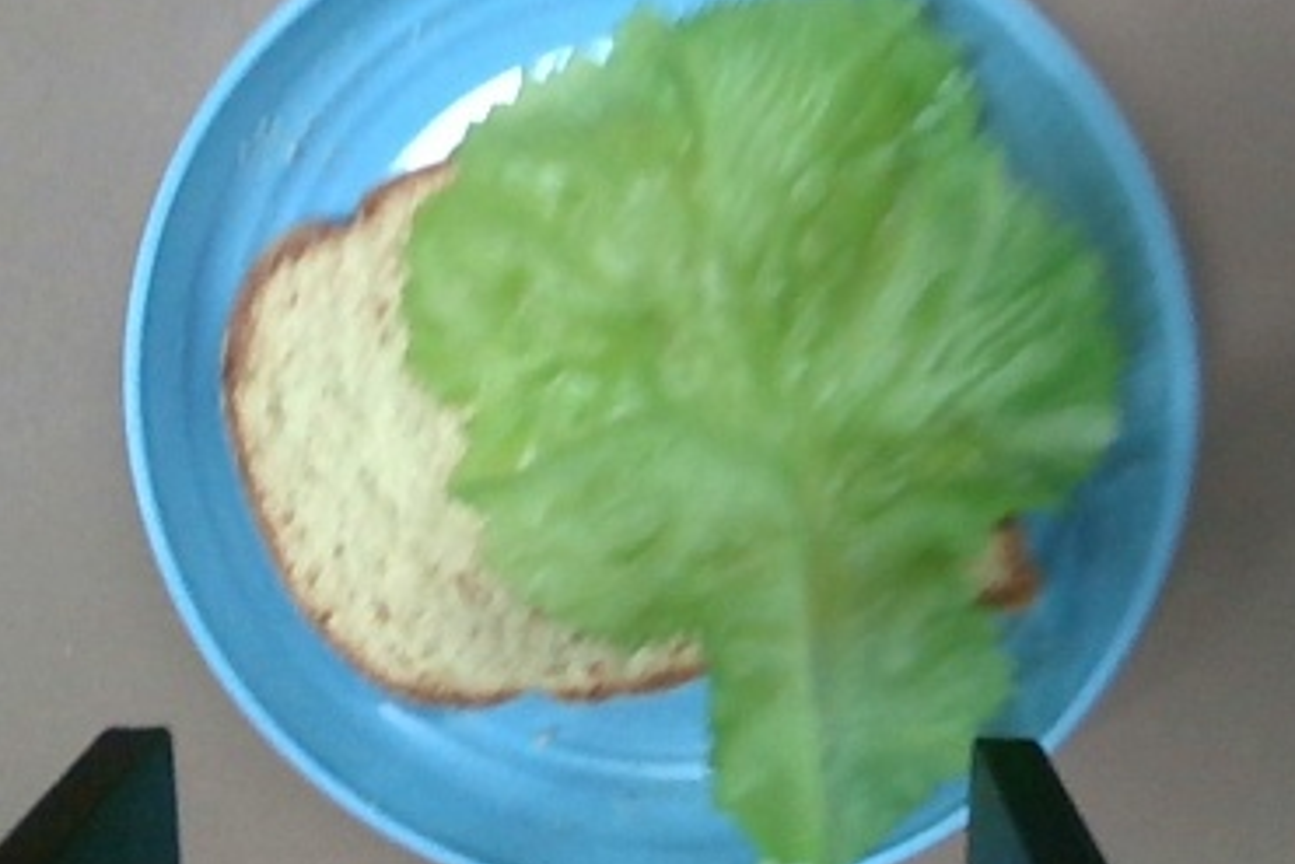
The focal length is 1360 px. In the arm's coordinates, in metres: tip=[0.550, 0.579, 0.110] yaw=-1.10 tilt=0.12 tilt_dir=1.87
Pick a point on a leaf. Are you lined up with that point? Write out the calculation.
Leaf: pixel (775, 355)
Going straight down, the gripper lands at: (655, 595)
Offset right in the picture ≈ 0.020 m
Offset up in the picture ≈ 0.038 m
Picture right, in the arm's axes = (cos(yaw), sin(yaw)) = (cos(-1.10), sin(-1.10)) = (0.454, -0.891)
Picture up, in the arm's axes = (-sin(yaw), cos(yaw)) = (0.891, 0.454)
Move = offset right * picture right + offset up * picture up = 0.020 * (0.454, -0.891) + 0.038 * (0.891, 0.454) = (0.043, -0.001) m
New position = tip + move = (0.550, 0.579) + (0.043, -0.001) = (0.593, 0.578) m
Distance to move = sqrt(0.043^2 + (-0.001)^2) = 0.043 m
Lined up (within 0.02 m)? 0.043 >= 0.02, so no
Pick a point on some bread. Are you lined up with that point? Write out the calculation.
Bread: pixel (337, 484)
Going straight down, the gripper lands at: (655, 595)
Offset right in the picture ≈ -0.065 m
Offset up in the picture ≈ 0.011 m
Picture right, in the arm's axes = (cos(yaw), sin(yaw)) = (cos(-1.10), sin(-1.10)) = (0.454, -0.891)
Picture up, in the arm's axes = (-sin(yaw), cos(yaw)) = (0.891, 0.454)
Move = offset right * picture right + offset up * picture up = -0.065 * (0.454, -0.891) + 0.011 * (0.891, 0.454) = (-0.020, 0.063) m
New position = tip + move = (0.550, 0.579) + (-0.020, 0.063) = (0.530, 0.642) m
Distance to move = sqrt((-0.020)^2 + 0.063^2) = 0.066 m
Lined up (within 0.02 m)? 0.066 >= 0.02, so no
